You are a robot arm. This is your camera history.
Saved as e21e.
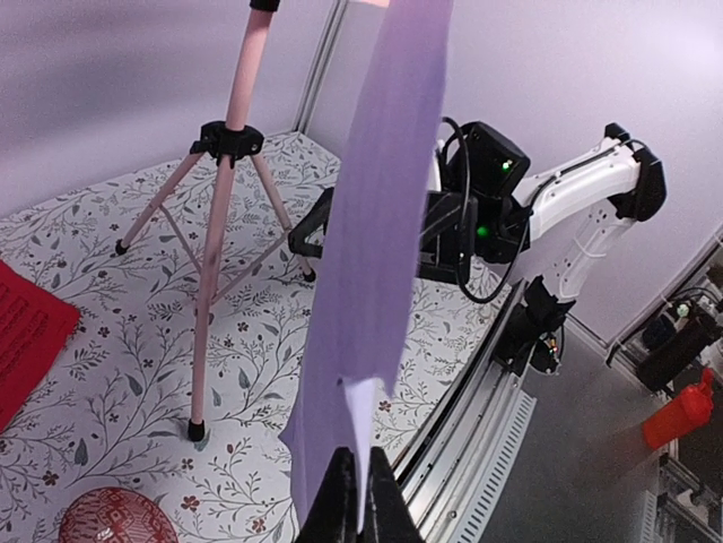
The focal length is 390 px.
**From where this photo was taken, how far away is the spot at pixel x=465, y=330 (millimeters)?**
679 mm

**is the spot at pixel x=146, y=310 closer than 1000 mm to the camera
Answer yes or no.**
yes

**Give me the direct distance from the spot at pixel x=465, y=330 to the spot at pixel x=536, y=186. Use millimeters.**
345 mm

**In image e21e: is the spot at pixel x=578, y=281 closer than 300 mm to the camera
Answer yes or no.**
no

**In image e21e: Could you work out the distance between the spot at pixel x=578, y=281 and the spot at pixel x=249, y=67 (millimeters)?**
565 mm

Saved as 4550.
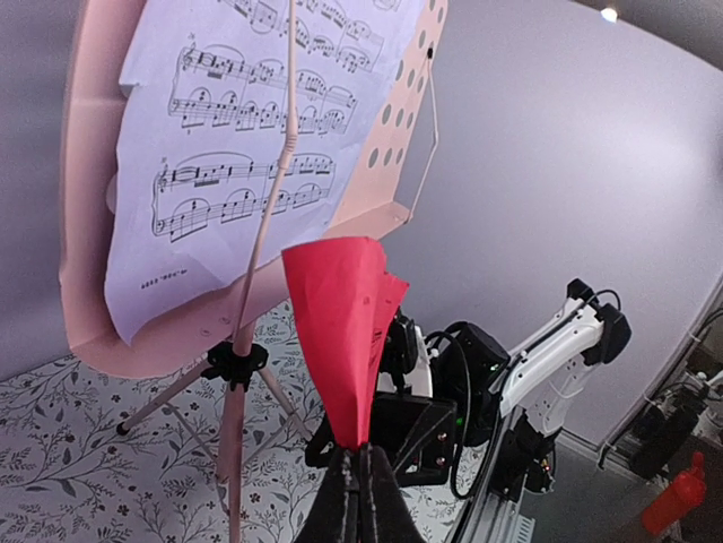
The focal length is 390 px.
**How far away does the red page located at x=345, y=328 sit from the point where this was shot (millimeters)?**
98 mm

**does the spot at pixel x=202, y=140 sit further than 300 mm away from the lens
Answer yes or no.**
no

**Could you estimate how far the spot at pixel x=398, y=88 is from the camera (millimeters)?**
329 mm

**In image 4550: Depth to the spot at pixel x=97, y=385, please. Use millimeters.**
549 mm

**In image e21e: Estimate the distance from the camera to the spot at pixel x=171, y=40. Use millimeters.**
562 mm

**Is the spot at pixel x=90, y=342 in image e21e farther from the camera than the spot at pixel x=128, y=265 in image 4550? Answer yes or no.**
yes

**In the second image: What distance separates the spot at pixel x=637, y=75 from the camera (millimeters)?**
586 mm

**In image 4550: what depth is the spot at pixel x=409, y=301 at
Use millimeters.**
967 mm

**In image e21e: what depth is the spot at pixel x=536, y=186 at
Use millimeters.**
406 mm

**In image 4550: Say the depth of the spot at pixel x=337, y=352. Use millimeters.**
97 mm

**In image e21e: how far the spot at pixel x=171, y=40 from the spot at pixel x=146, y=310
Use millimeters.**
482 mm

